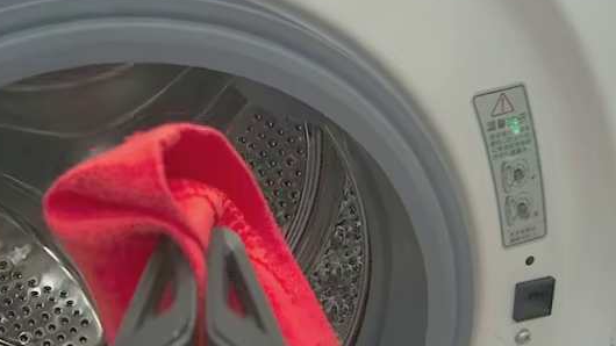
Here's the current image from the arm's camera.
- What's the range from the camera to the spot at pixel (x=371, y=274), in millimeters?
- 279 mm or so.
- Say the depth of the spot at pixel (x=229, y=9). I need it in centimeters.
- Roughly 20 cm from the viewpoint.
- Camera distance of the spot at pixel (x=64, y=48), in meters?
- About 0.19 m.
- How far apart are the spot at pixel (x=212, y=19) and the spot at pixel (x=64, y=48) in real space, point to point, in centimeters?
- I get 5 cm.
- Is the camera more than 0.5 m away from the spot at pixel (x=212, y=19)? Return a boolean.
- false
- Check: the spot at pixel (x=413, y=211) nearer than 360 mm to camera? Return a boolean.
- true
